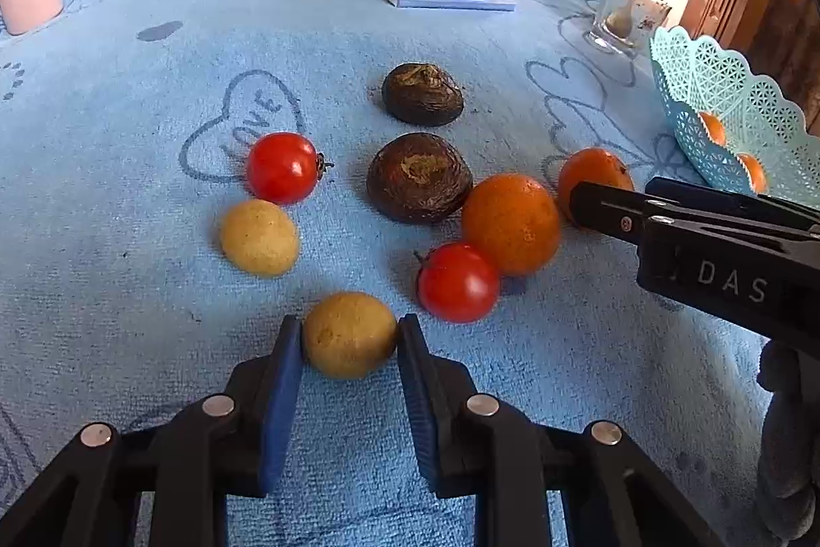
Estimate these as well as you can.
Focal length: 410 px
Q: What's the dark brown fruit located at (x=419, y=177)'s width?
1) 6.5 cm
2) 4.0 cm
3) 2.5 cm
A: 2
Q: What's the red tomato located at (x=456, y=280)'s width?
1) 2.7 cm
2) 1.4 cm
A: 1
